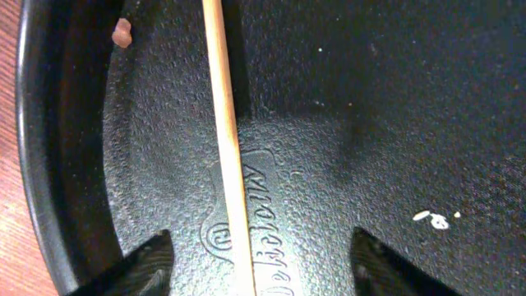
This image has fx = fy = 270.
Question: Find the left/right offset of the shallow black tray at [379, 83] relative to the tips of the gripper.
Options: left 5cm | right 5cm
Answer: right 5cm

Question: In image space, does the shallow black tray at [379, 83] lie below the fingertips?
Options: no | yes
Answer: no

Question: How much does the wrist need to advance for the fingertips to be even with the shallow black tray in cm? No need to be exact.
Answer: 3cm

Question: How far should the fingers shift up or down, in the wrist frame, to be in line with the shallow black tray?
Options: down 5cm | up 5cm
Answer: up 5cm

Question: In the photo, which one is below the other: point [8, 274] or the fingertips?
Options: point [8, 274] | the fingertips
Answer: point [8, 274]

